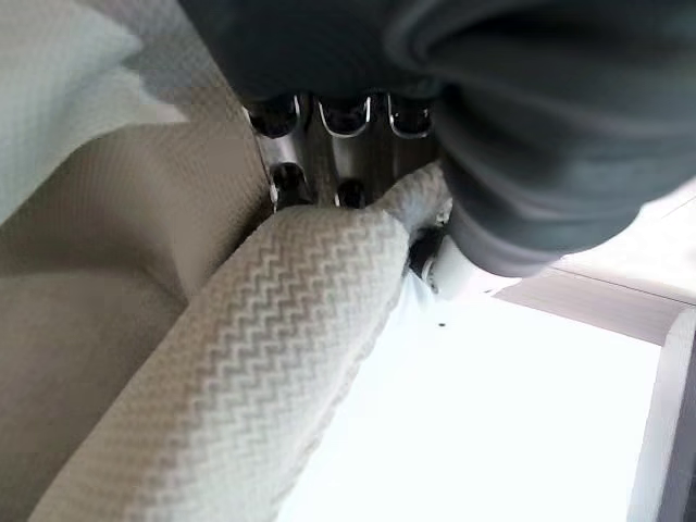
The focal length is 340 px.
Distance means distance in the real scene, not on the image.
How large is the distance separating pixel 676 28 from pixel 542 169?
0.94 inches

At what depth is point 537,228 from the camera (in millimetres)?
77

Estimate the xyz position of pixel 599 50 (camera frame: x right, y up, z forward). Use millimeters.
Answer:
(32, 30, 44)

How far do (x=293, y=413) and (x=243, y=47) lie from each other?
8.5cm

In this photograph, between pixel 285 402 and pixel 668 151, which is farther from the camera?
pixel 285 402

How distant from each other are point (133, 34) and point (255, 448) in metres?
0.115

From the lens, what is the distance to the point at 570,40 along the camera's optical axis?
0.149 ft

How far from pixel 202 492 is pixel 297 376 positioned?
0.032 meters

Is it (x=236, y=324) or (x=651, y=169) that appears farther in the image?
(x=236, y=324)

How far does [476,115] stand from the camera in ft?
0.207

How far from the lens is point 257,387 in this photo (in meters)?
0.085

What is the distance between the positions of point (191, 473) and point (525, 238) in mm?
94

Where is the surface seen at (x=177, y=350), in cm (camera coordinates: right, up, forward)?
(-4.6, -1.8, 8.8)

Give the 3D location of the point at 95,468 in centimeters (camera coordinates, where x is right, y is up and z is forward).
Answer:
(-6.4, -4.6, 8.3)

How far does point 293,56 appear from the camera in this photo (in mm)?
70

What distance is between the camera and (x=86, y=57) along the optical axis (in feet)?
0.308

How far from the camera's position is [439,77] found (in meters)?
0.063

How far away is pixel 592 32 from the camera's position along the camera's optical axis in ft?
0.143

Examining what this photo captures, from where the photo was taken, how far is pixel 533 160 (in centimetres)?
6.1

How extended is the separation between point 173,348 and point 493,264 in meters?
0.089
